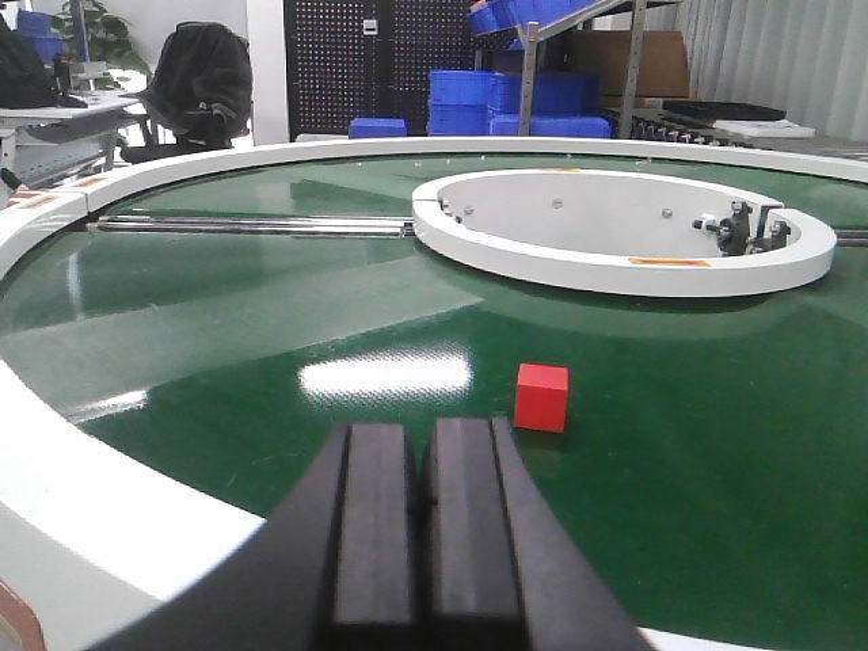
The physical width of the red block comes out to 4 centimetres.
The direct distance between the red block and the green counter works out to 12 centimetres.
